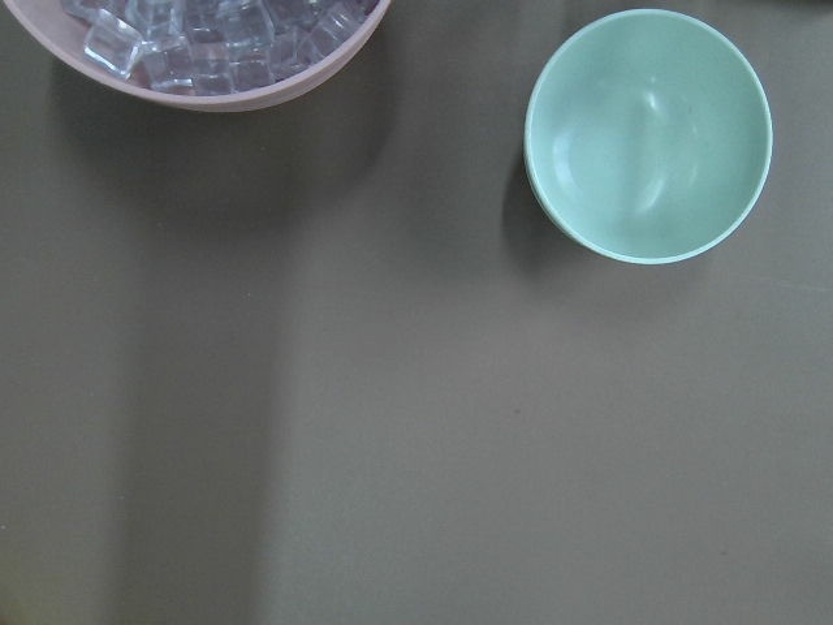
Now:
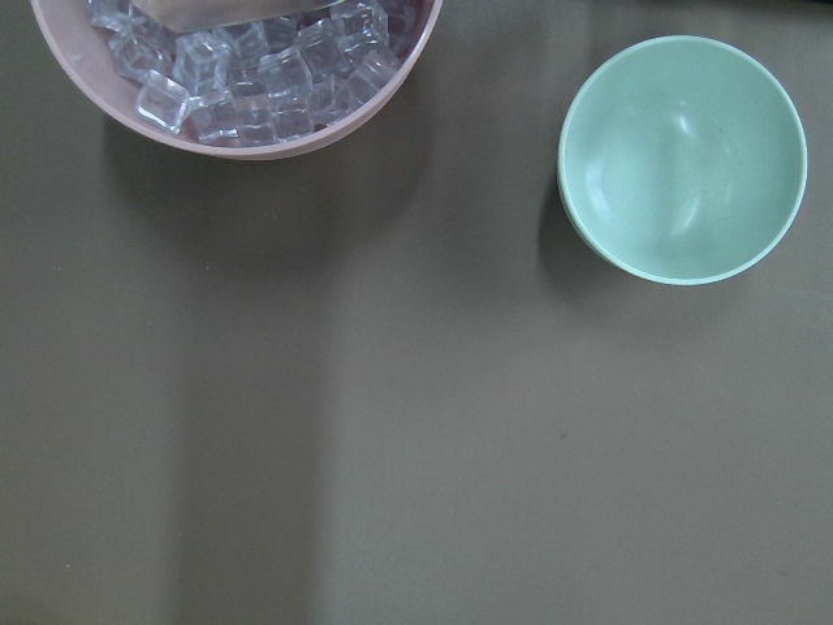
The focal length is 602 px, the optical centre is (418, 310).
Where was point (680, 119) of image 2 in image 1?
[649, 96]
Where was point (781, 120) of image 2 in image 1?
[749, 102]
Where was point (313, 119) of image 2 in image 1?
[273, 72]
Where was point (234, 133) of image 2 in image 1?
[190, 82]
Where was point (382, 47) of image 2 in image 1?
[348, 1]
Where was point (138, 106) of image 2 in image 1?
[85, 46]
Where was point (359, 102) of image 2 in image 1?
[321, 56]
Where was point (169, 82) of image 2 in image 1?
[121, 23]
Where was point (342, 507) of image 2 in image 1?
[293, 474]
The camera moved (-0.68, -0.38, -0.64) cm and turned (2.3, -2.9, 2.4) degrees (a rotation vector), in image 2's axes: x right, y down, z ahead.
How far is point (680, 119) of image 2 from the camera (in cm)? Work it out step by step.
Same point in image 1: (649, 96)
Lens distortion: small
With the camera's turn undone = (649, 96) rotated by (-2.3, 2.9, -2.4) degrees = (672, 109)
Disparity in y = 109 - 119 = -10 px
Pixels from centre = 109 - 310 = -201 px
Depth = (focal length · move down - pixels from centre · move ahead) / disparity = (602 · (-0.38) - (-201) · (-0.64)) / (-10) = (-228.76 - 128.64) / (-10) = -357.4 / (-10) = 35.7 cm
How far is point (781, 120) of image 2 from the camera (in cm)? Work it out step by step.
Same point in image 1: (749, 102)
Lens distortion: small
With the camera's turn undone = (749, 102) rotated by (-2.3, 2.9, -2.4) degrees = (776, 109)
Disparity in y = 109 - 120 = -11 px
Pixels from centre = 109 - 310 = -201 px
Depth = (focal length · move down - pixels from centre · move ahead) / disparity = (602 · (-0.38) - (-201) · (-0.64)) / (-11) = (-228.76 - 128.64) / (-11) = -357.4 / (-11) = 32.5 cm
